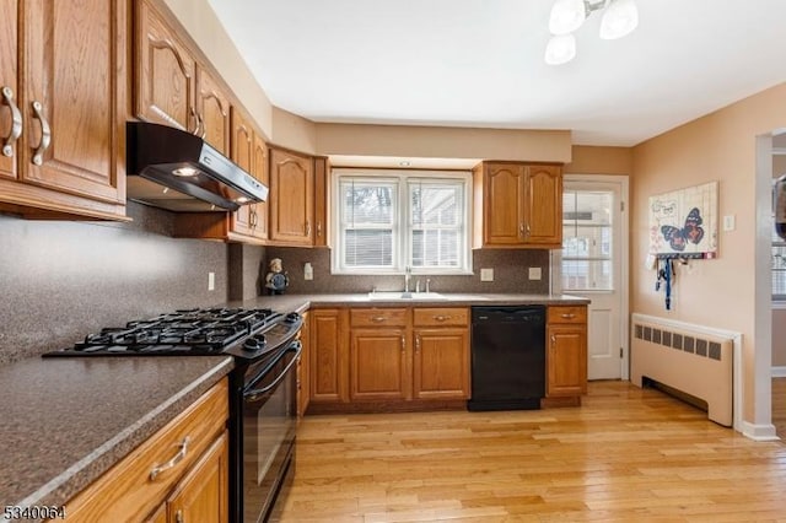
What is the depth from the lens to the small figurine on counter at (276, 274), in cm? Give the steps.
Opposite edges: (276, 257), (276, 295)
Actual size parallel to the image plane ≈ 32.6 cm
Size in the image = 295 - 257 = 38 px
Focal length ≈ 390 px
Distance = focal length × actual size / size in the image = 390 × 32.6 / 38 = 334.6 cm
